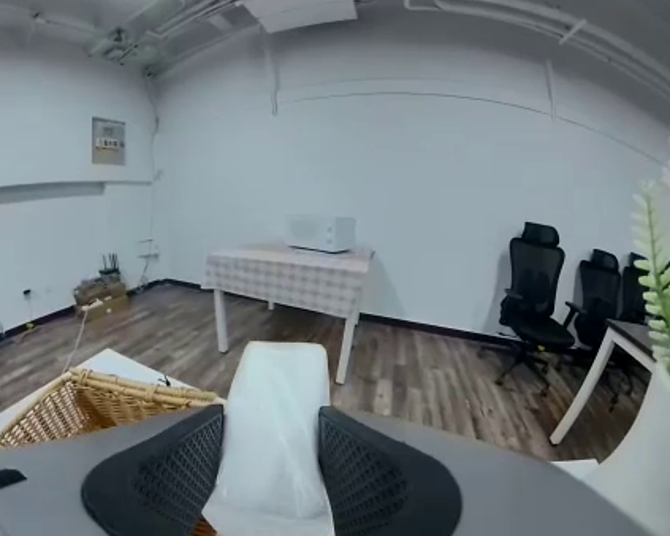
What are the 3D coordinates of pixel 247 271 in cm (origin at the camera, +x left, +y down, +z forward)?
(52.1, 2.0, 137.5)

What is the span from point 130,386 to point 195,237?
2802 millimetres

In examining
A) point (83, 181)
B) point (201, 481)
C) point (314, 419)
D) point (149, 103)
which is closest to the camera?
point (201, 481)

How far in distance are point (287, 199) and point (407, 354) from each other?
1.755 metres

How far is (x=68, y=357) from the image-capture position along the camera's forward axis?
100.9 cm

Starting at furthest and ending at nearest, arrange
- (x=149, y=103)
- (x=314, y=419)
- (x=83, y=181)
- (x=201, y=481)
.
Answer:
(x=149, y=103)
(x=83, y=181)
(x=314, y=419)
(x=201, y=481)

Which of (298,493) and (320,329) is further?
(320,329)

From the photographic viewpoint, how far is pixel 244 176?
2.297 meters

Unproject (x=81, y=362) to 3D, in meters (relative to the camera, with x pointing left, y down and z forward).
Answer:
(1.815, 0.677, 1.033)

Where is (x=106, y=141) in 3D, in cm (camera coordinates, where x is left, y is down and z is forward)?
(237.4, -150.8, 172.6)

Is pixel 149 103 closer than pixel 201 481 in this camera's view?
No

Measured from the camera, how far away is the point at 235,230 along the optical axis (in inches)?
95.57

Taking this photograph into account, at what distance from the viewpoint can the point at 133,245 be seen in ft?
7.565

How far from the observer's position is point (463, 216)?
2056 millimetres

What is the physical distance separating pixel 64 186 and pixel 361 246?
304.0 centimetres

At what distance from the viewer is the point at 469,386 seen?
5.142ft

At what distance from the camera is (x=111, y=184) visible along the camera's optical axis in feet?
6.256

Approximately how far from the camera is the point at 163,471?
0.049 metres

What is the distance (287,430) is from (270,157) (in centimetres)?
250.3

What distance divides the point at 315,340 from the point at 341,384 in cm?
59.6

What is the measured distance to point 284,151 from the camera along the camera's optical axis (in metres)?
2.192

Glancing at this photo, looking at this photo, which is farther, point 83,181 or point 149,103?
point 149,103

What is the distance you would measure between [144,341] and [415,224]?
2526 mm
